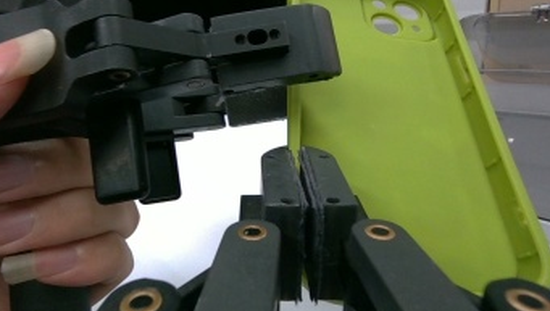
So how far away from us is point (208, 263) in this picture? Measure in centimetres. Answer: Roughly 24.3 cm.
How distant is point (208, 263) from the case at (407, 131)? Measure in centimetres. Answer: Roughly 15.7 cm.
How far is point (445, 79) to point (342, 263)? Measure in centimetres. Answer: Roughly 14.4 cm.
Measure point (355, 266) to point (400, 89), straight line. Measure in centimetres. Answer: Roughly 13.0 cm.
Depth reading at the case at (407, 131)? Measure in centimetres. Answer: Roughly 17.2 cm.
